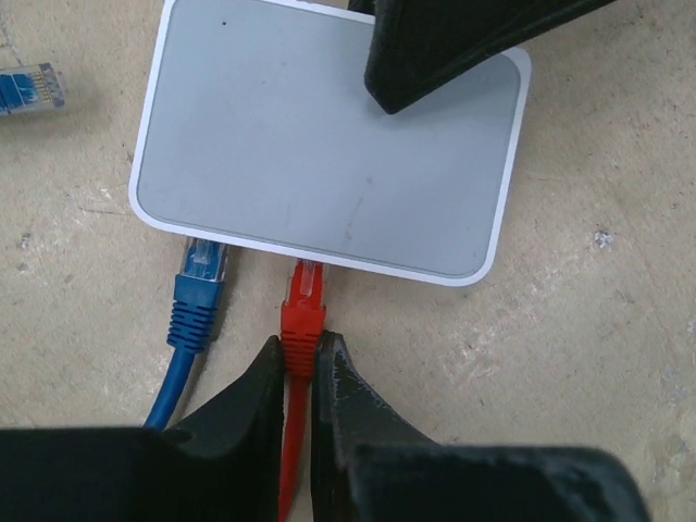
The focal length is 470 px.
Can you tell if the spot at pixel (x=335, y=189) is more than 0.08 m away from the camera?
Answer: Yep.
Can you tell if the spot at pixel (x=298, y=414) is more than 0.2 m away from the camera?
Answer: Nope.
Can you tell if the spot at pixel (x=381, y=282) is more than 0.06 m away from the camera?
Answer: Yep.
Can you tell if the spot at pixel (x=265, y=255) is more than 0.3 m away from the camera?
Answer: Nope.
